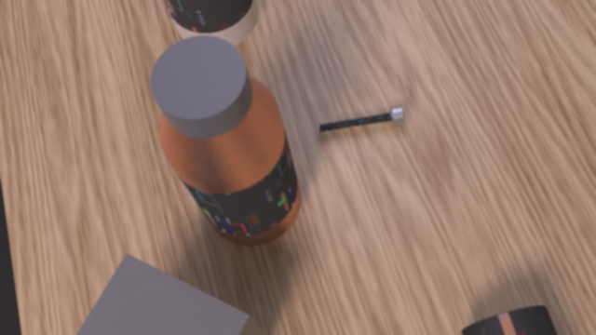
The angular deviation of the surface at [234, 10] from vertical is 0°.
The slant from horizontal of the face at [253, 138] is 67°.
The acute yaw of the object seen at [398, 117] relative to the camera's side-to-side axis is 7°.
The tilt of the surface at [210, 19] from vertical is 0°.
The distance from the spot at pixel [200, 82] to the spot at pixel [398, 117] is 122 mm.
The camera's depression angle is 65°.
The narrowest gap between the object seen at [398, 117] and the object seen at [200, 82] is 21 mm.
